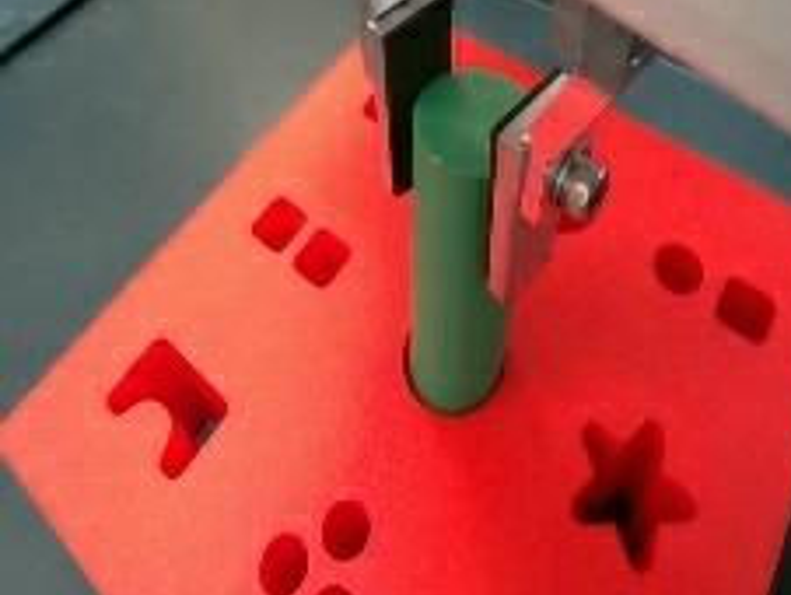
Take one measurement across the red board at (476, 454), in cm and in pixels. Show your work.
True size: about 24.5 cm
Edges: (82, 336), (779, 546)
Size in the image = sqrt((779 - 82)^2 + (546 - 336)^2) = 728 px
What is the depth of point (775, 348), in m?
0.186
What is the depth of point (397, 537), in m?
0.167
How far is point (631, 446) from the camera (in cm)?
18.1
